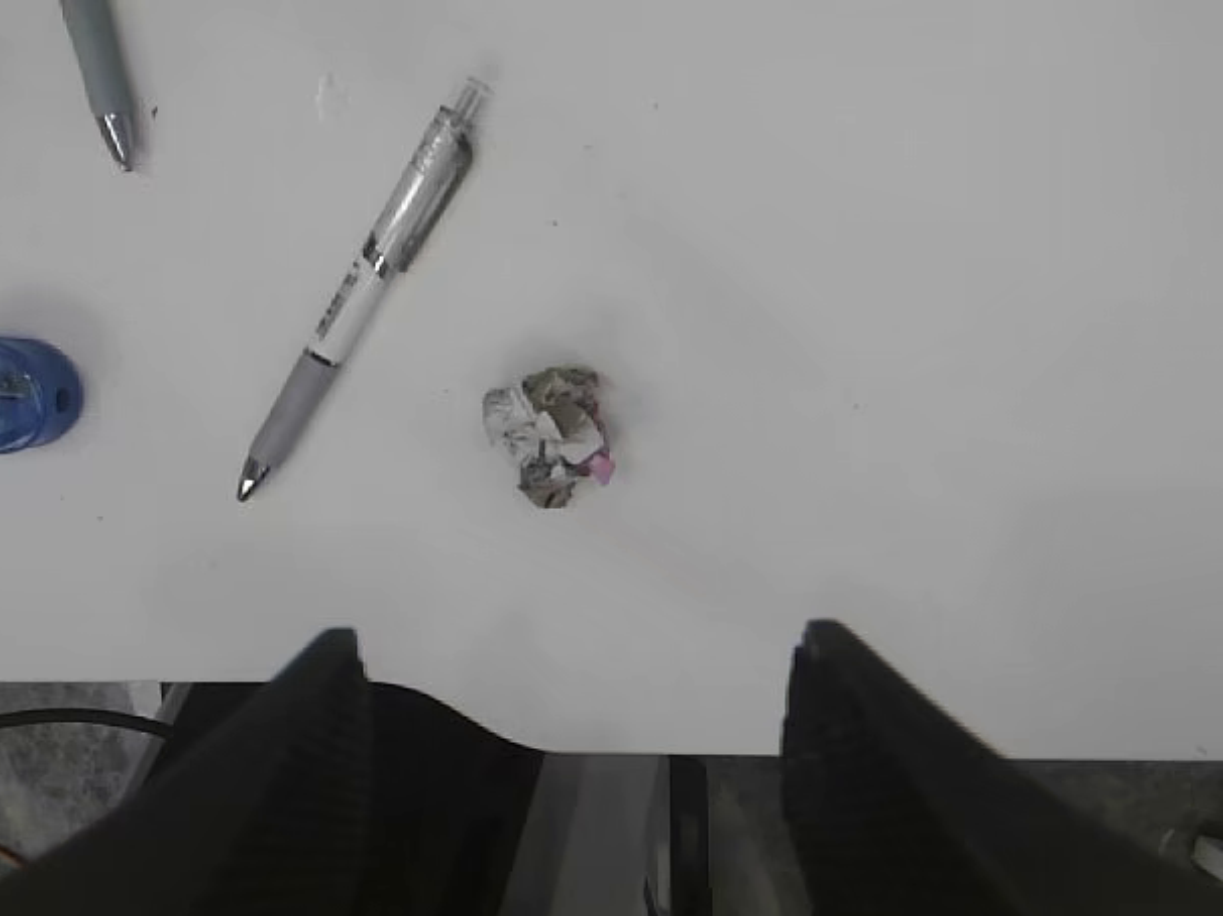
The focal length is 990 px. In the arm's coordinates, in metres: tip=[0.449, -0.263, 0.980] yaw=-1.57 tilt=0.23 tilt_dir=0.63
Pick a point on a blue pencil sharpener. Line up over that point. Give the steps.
Blue pencil sharpener: pixel (9, 394)
Spot straight below the gripper: (645, 382)
Offset right in the image ≈ -0.198 m
Offset up in the image ≈ -0.005 m
Image right, in the arm's axes = (cos(yaw), sin(yaw)) = (cos(-1.57), sin(-1.57)) = (0.001, -1.000)
Image up, in the arm's axes = (-sin(yaw), cos(yaw)) = (1.000, 0.001)
Move = offset right × image right + offset up × image up = -0.198 × (0.001, -1.000) + (-0.005) × (1.000, 0.001) = (-0.005, 0.198) m
New position = tip + move = (0.449, -0.263) + (-0.005, 0.198) = (0.444, -0.065) m
Length of the move = √((-0.005)² + 0.198²) = 0.198 m
Lined up already (within 0.02 m)? 0.198 ≥ 0.02, so no
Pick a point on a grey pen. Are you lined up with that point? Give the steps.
Grey pen: pixel (436, 170)
Spot straight below the gripper: (645, 382)
Offset right in the image ≈ -0.062 m
Offset up in the image ≈ 0.063 m
Image right, in the arm's axes = (cos(yaw), sin(yaw)) = (cos(-1.57), sin(-1.57)) = (0.001, -1.000)
Image up, in the arm's axes = (-sin(yaw), cos(yaw)) = (1.000, 0.001)
Move = offset right × image right + offset up × image up = -0.062 × (0.001, -1.000) + 0.063 × (1.000, 0.001) = (0.063, 0.062) m
New position = tip + move = (0.449, -0.263) + (0.063, 0.062) = (0.512, -0.201) m
Length of the move = √(0.063² + 0.062²) = 0.088 m
Lined up (within 0.02 m)? 0.088 ≥ 0.02, so no
